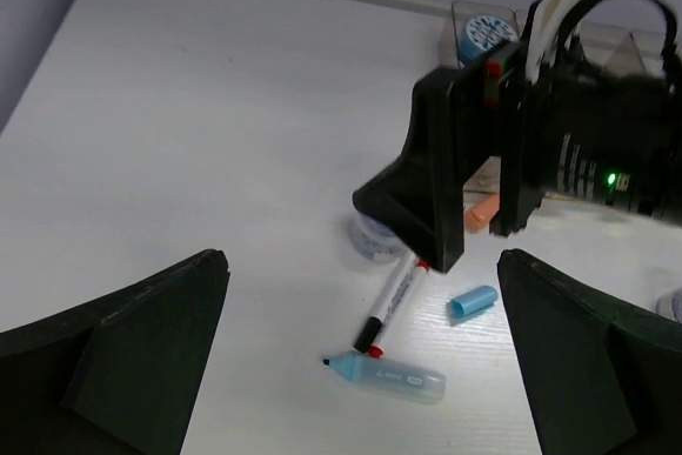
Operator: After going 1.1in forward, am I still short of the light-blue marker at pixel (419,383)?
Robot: yep
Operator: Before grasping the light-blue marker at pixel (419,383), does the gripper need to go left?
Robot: nope
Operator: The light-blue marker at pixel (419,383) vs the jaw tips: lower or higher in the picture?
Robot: lower
